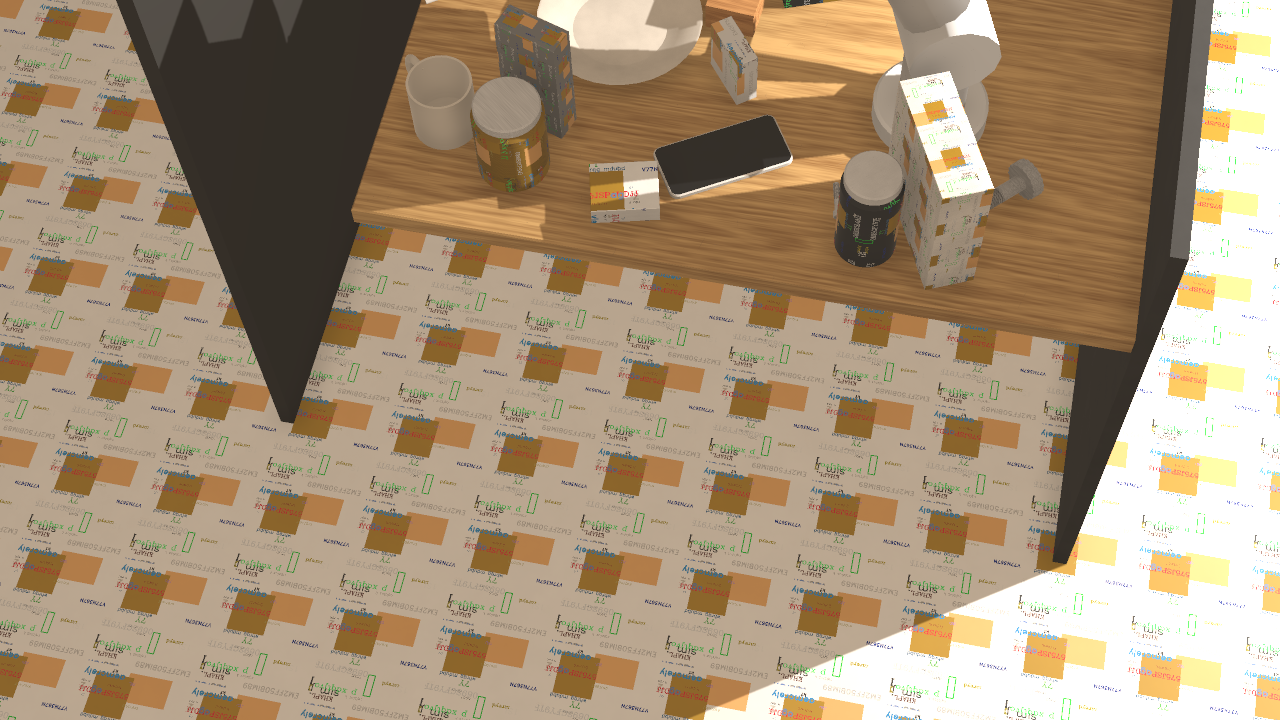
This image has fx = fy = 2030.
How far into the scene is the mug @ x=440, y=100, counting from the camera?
2.53 meters.
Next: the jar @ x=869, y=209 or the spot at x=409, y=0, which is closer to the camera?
The jar @ x=869, y=209.
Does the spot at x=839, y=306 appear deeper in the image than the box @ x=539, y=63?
Yep.
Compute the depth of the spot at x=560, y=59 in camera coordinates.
2.38 meters.
